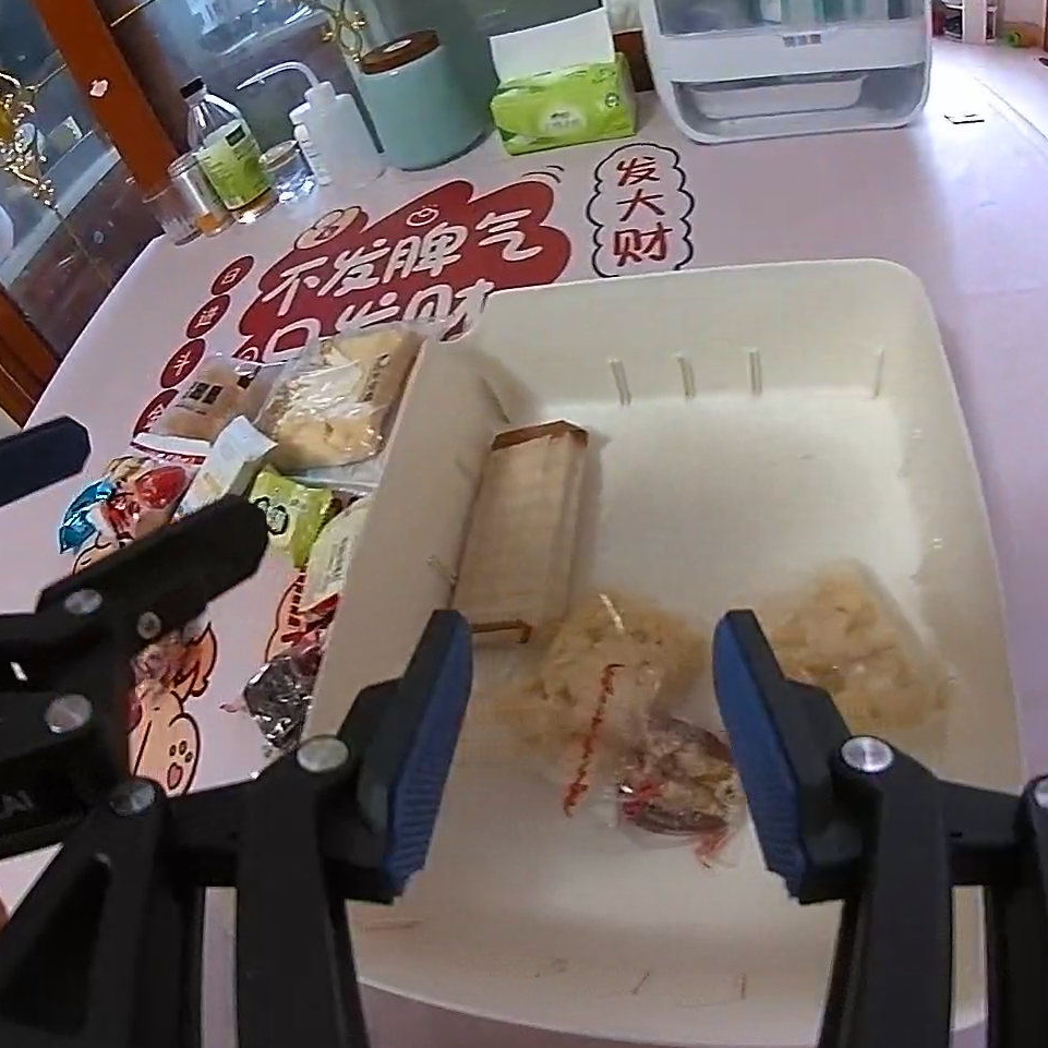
(1) Is a rightward sweep from the image centre the one that risks meeting the white bin at (x=698, y=278)?
Options: yes | no
Solution: yes
(2) For someone standing in front of the camera and facing it, is the white bin at (x=698, y=278) to their right or left?
Options: right | left
Solution: left
